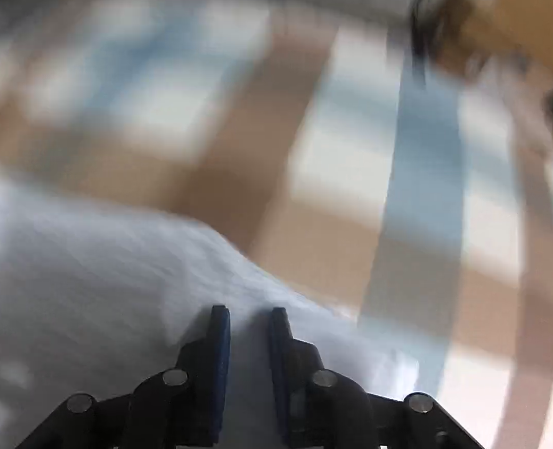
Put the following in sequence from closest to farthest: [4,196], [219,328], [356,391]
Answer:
[356,391], [219,328], [4,196]

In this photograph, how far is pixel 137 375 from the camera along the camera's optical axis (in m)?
0.12

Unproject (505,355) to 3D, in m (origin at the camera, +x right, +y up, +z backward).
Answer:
(0.143, -0.078, -0.144)

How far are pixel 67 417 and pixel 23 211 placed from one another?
0.449ft

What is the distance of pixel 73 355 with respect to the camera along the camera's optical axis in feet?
0.38

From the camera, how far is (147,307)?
0.428 ft

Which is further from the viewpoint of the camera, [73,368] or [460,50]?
[460,50]

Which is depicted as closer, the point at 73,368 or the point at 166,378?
the point at 166,378

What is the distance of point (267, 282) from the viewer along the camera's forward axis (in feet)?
0.47

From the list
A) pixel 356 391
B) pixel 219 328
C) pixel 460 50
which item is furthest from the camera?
pixel 460 50

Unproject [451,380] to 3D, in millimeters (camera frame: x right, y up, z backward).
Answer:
(97, -83, -138)

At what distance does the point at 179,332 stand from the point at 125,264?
0.139 feet

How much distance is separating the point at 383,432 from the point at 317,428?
0.02 m

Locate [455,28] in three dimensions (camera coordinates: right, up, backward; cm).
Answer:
(65.6, 69.2, -83.3)

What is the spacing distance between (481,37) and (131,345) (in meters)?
1.26

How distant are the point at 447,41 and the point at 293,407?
4.108 feet

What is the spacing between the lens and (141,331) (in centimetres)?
12.6

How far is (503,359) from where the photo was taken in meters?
0.14

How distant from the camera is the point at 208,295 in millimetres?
134

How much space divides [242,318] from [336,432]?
0.08m

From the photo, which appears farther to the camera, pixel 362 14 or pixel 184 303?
pixel 362 14

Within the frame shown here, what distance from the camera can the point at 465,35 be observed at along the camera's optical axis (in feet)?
2.70

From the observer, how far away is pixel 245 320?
0.13 metres
